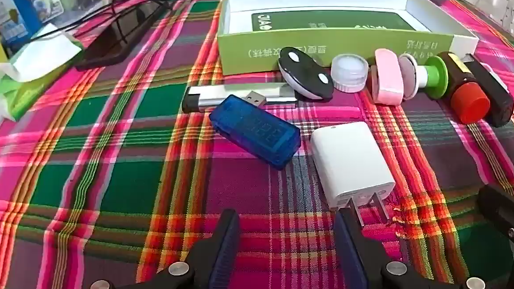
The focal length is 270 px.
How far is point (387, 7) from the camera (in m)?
0.31
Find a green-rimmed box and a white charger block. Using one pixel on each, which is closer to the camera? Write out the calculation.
Green-rimmed box: pixel (326, 19), depth ≈ 27.6 cm
White charger block: pixel (351, 165), depth ≈ 12.6 cm
Compare the depths: 12.6 < 27.6
Closer to the camera: white charger block
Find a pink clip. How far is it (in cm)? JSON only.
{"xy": [388, 87], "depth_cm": 16.8}
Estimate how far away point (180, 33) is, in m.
0.27
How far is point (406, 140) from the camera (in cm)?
16.1
